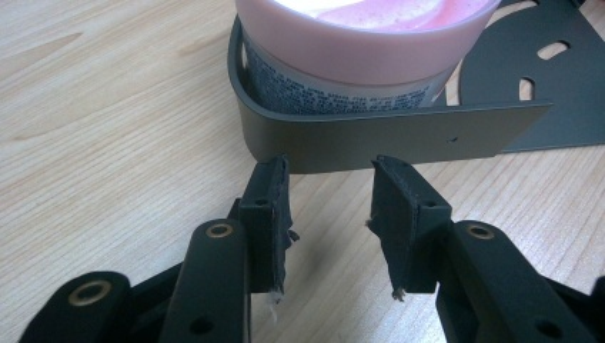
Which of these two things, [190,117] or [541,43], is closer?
[190,117]

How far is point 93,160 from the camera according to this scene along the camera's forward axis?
0.475ft

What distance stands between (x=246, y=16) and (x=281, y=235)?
0.238ft

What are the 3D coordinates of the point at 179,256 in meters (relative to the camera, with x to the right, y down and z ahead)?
(-0.051, 0.035, 0.126)

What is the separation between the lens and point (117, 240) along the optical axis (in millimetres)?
129

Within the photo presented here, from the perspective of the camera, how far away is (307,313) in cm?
11.8

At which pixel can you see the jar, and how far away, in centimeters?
(364,49), 8.8 centimeters

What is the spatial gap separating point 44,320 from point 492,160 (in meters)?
0.172

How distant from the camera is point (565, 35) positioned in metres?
0.193

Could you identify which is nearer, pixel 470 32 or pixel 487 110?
pixel 470 32

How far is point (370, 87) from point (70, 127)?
14.7 centimetres

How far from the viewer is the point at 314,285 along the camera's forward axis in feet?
0.403

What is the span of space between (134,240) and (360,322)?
0.318ft

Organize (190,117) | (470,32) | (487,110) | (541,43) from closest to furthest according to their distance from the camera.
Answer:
1. (470,32)
2. (487,110)
3. (190,117)
4. (541,43)

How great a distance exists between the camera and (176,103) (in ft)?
0.529

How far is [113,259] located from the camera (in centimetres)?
12.5

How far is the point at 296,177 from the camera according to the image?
0.472 feet

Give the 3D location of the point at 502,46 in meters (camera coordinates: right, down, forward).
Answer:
(0.122, -0.076, 0.187)
